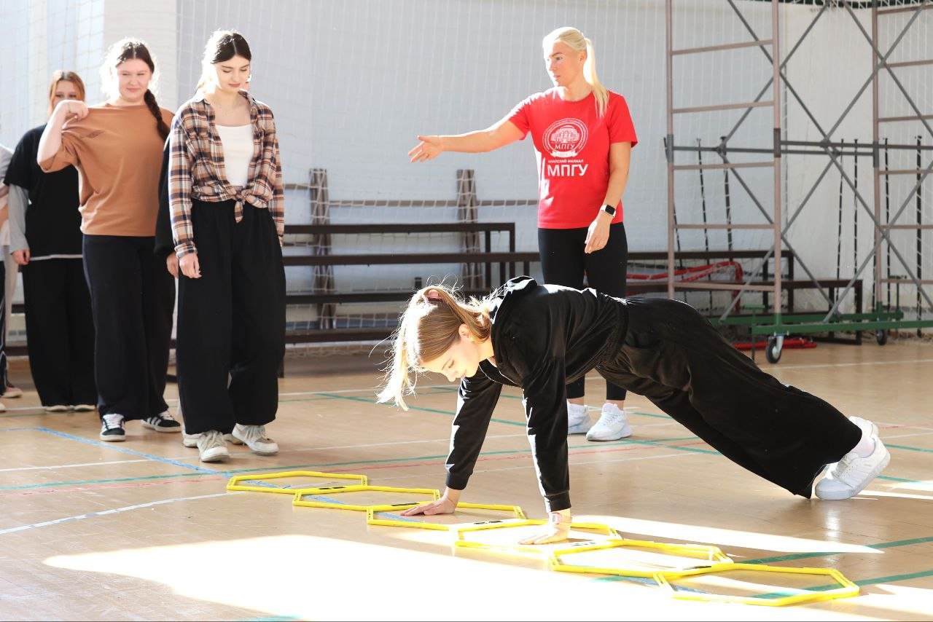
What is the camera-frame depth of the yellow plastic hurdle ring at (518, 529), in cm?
523.0
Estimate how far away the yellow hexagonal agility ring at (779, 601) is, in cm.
428.4
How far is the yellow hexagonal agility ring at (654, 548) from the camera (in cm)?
475.5
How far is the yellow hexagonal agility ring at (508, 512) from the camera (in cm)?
546.6
